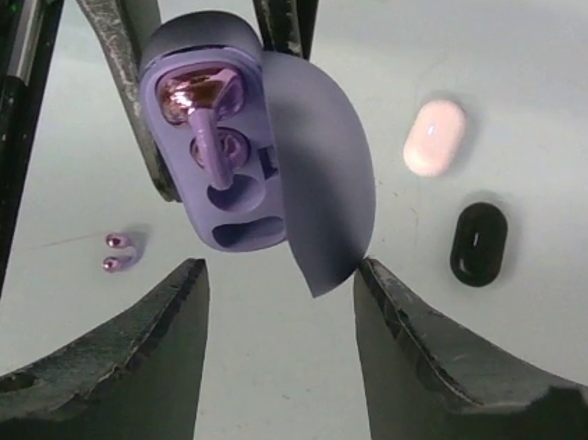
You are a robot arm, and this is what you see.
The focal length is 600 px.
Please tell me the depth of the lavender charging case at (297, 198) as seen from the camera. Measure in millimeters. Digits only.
111

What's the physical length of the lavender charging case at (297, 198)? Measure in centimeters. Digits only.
6.3

